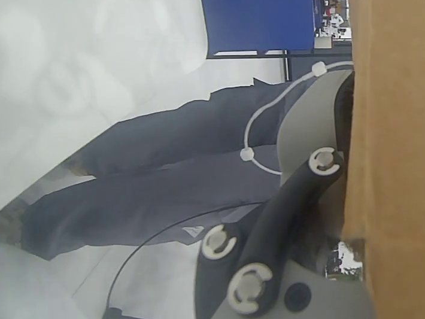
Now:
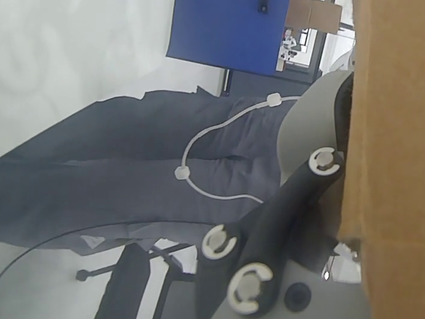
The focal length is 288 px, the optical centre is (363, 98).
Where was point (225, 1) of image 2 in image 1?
out of view
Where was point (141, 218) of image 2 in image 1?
[228, 204]
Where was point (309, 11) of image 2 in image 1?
out of view
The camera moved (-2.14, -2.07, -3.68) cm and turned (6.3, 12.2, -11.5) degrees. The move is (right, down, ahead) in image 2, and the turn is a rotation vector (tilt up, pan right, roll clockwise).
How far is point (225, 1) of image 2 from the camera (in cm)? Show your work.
Match in image 1: out of view, so can't triangulate
Depth ≈ 57.3 cm
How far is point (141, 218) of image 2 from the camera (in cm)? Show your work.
Match in image 1: (228, 204)
Lens distortion: too large to triangulate
Depth ≈ 55.3 cm
